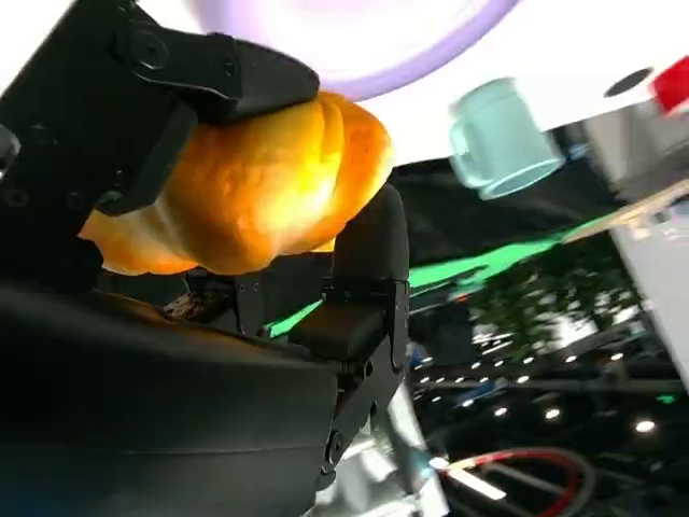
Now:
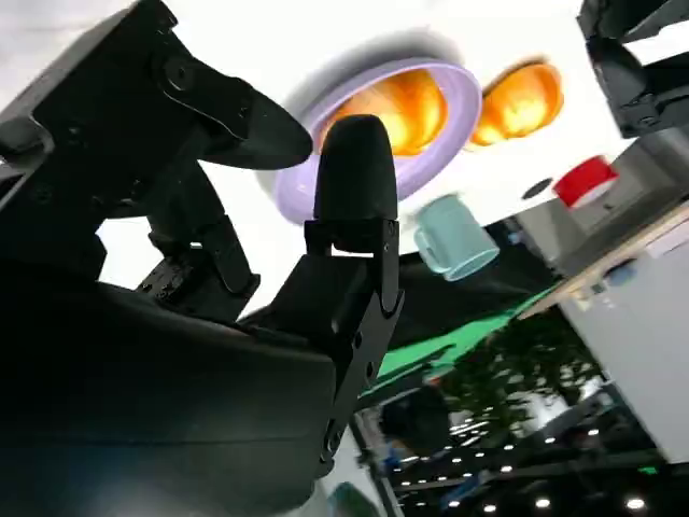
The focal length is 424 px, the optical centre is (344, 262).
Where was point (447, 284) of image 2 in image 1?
[486, 200]
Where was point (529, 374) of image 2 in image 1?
[562, 296]
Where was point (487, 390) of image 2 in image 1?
[516, 307]
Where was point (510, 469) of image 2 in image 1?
[527, 379]
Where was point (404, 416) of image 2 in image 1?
[427, 325]
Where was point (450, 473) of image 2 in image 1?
[468, 376]
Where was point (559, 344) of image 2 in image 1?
[601, 270]
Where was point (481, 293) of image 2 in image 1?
[526, 212]
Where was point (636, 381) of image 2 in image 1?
[680, 318]
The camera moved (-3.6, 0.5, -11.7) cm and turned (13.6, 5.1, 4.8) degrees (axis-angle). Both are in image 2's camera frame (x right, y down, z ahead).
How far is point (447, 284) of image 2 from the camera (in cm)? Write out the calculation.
Match in image 1: (486, 200)
Lens distortion: small
Corrected for the turn = (486, 200) rotated by (-13.6, -5.1, -4.8) degrees = (443, 292)
Parallax in y = 292 - 284 = 8 px, too small to triangulate
Depth by eye ≈ 108.5 cm
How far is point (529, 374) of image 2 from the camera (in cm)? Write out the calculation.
Match in image 1: (562, 296)
Lens distortion: small
Corrected for the turn = (562, 296) rotated by (-13.6, -5.1, -4.8) degrees = (530, 380)
Parallax in y = 380 - 374 = 6 px, too small to triangulate
Depth by eye ≈ 335.0 cm
